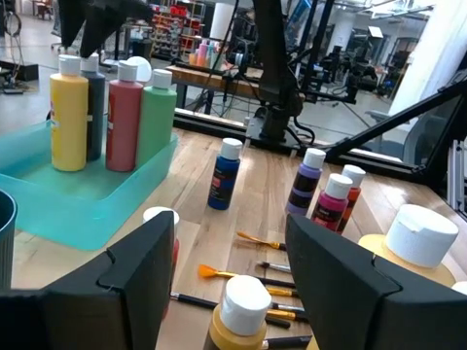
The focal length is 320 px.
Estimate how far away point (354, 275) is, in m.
0.066
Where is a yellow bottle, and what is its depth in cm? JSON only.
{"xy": [68, 84], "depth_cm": 42.1}
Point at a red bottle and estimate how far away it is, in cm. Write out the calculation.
Pixel: (125, 87)
Opposite edges: (121, 171), (127, 63)
Apparent size = √((127 - 121)² + (171 - 63)²) = 108 px
Physical size ≈ 16.7 cm
Distance from the camera = focal length · physical size / apparent size = 320 · 16.7 / 108 = 49.5 cm
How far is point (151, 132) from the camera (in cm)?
47.6
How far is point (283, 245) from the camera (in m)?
0.416
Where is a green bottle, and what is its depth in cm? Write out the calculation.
Pixel: (159, 95)
Opposite edges: (140, 117), (172, 121)
Apparent size = √((172 - 140)² + (121 - 117)²) = 32 px
Physical size ≈ 4.7 cm
Distance from the camera = focal length · physical size / apparent size = 320 · 4.7 / 32 = 47.0 cm
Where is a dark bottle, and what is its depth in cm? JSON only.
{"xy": [228, 158], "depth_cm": 43.1}
